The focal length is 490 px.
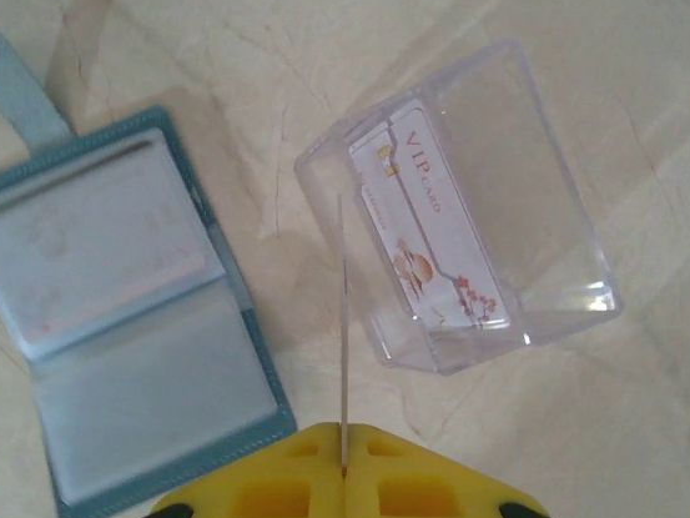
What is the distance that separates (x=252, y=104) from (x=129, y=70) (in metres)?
0.057

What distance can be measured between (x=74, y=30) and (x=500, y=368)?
0.248 meters

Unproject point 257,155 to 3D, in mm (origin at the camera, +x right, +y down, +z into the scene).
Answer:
(-40, -47, 222)

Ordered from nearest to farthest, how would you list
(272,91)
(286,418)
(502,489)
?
1. (502,489)
2. (286,418)
3. (272,91)

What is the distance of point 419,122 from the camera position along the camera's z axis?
183mm

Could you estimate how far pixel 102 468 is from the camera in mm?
195

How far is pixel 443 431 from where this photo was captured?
0.759ft

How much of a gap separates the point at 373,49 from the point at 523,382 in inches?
6.72

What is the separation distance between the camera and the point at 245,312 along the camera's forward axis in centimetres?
21.4

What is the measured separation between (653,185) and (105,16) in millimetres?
264

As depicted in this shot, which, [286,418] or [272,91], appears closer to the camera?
[286,418]

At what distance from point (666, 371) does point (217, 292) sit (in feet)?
0.713

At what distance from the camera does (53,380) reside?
20.1 centimetres

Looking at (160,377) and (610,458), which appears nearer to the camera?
(160,377)

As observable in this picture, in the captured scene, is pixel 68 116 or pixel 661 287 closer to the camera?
pixel 68 116

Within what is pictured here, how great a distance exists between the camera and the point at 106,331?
21.0 centimetres

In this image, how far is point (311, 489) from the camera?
2.67 inches

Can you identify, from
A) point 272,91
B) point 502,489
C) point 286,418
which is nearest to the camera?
point 502,489

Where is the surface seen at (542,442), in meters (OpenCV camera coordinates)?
(0.095, 0.089, 0.235)

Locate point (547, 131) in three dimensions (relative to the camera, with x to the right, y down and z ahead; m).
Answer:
(0.094, -0.059, 0.231)

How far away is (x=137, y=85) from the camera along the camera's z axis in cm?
21.7

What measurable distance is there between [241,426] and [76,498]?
0.072 m

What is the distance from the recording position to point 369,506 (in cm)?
6.2
